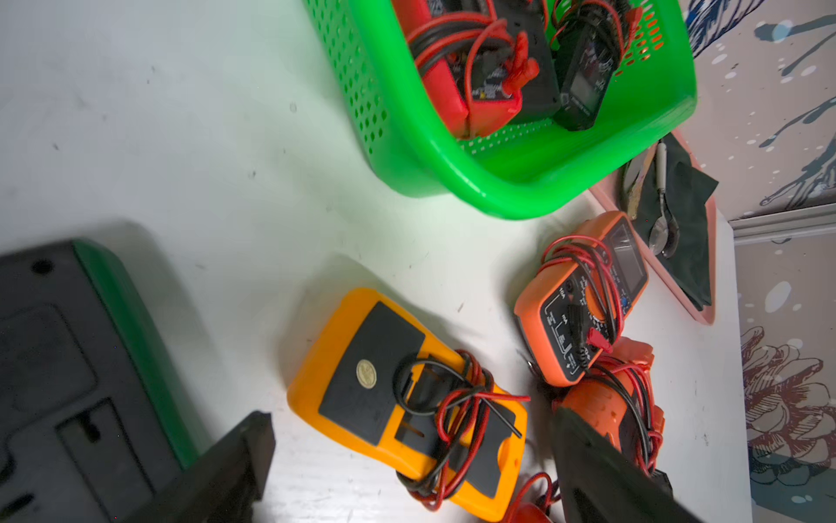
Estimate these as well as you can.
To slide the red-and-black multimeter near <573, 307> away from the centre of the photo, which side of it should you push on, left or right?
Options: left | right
left
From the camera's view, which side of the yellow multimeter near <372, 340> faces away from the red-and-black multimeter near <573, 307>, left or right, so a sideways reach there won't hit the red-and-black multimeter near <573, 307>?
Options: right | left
left
